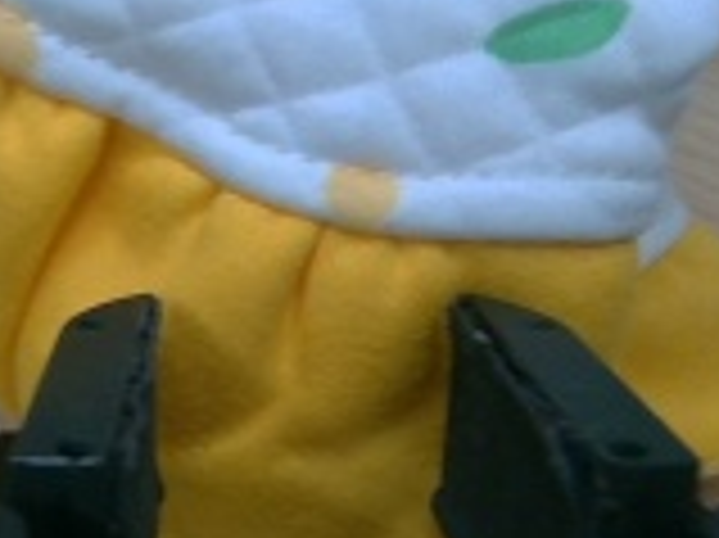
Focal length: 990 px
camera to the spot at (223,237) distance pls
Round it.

Estimated at 10 centimetres.

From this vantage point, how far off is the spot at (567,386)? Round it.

Somewhere near 8 centimetres.

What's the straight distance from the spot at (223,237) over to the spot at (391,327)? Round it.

Estimated: 2 centimetres.

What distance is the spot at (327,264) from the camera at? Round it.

About 9 centimetres from the camera.

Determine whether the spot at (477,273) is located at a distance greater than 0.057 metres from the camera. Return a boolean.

true

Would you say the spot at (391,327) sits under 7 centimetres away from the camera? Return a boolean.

false

